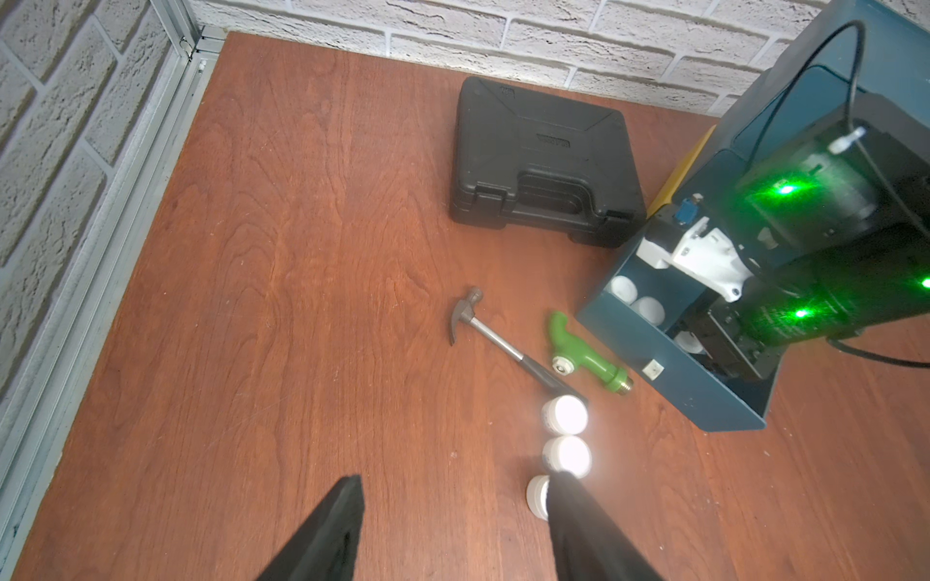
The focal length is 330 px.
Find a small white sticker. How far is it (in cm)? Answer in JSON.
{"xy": [654, 368], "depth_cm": 34.3}
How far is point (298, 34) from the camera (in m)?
0.499
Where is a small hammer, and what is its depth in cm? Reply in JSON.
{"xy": [463, 313], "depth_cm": 34.8}
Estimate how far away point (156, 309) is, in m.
0.314
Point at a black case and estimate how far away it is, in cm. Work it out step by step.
Pixel: (544, 156)
Edge pixels: (456, 148), (637, 178)
Apparent size = sqrt((637 - 456)^2 + (178 - 148)^2) = 183 px
Physical size ≈ 22.3 cm
Distance from the camera = focal length * physical size / apparent size = 330 * 22.3 / 183 = 40.2 cm
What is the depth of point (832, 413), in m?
0.392
